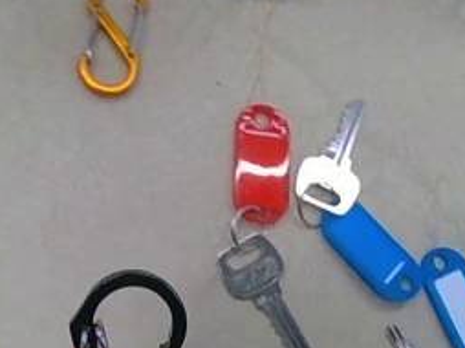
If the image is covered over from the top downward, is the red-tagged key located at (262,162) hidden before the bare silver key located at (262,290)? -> Yes.
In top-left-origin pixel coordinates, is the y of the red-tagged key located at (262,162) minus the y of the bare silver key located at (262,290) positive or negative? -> Negative.
